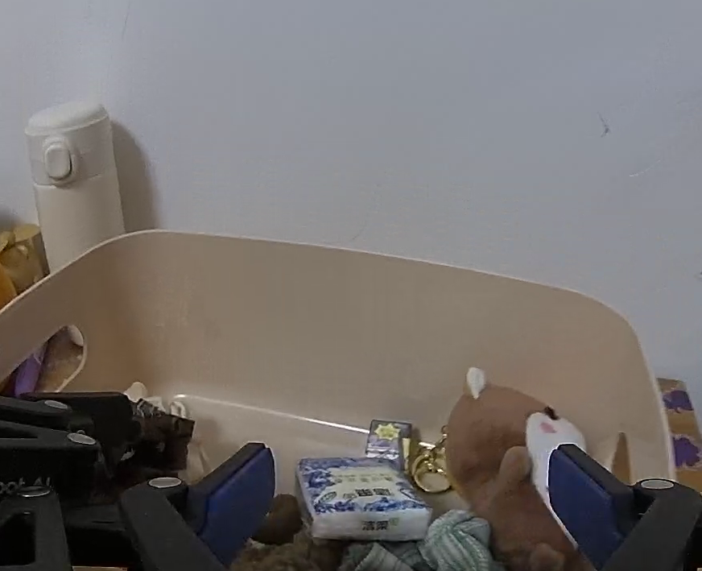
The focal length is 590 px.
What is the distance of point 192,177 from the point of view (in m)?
0.431

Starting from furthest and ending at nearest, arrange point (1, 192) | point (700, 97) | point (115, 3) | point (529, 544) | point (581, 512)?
point (1, 192)
point (115, 3)
point (700, 97)
point (529, 544)
point (581, 512)

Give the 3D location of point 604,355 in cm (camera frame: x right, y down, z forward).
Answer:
(12.2, 3.3, 27.0)

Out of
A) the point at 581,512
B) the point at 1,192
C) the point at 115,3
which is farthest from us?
the point at 1,192

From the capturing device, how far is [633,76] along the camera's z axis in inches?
12.79

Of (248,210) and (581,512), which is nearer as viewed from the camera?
(581,512)

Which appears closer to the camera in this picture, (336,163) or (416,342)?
(416,342)

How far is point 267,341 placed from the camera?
354mm

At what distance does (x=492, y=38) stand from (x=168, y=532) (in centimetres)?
33.7

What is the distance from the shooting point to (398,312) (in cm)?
32.1

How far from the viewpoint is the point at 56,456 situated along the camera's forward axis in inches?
4.55

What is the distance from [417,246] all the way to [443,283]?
0.363 ft

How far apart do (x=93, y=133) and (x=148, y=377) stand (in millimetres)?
169

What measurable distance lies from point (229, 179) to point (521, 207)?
8.06 inches

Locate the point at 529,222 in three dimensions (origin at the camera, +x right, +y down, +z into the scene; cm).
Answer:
(11.8, -4.2, 38.6)

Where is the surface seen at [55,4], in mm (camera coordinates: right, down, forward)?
(-230, -215, 386)

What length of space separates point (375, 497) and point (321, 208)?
0.765 feet

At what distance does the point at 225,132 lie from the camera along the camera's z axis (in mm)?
408

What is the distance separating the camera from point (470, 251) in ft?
1.334

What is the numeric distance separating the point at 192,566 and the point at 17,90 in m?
0.486

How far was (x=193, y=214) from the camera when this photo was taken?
0.446 m

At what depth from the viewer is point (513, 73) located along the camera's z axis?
0.345 meters
